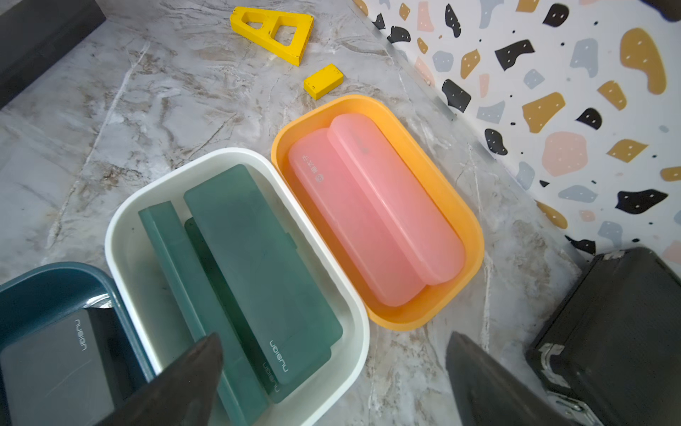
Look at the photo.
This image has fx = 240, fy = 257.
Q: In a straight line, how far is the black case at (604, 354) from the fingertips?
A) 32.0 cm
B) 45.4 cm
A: A
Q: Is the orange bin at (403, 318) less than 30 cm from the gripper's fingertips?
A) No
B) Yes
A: B
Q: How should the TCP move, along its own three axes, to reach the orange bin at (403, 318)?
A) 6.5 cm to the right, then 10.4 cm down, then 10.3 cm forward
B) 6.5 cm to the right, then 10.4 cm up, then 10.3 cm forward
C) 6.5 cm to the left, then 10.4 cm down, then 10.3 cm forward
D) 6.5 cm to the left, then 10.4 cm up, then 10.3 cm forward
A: A
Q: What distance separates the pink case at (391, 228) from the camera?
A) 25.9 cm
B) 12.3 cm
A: A
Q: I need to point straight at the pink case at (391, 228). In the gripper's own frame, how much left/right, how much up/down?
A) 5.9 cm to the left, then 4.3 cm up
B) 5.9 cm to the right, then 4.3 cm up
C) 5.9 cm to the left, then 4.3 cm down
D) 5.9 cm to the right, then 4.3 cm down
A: D
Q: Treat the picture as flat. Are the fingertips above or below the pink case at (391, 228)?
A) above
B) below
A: B
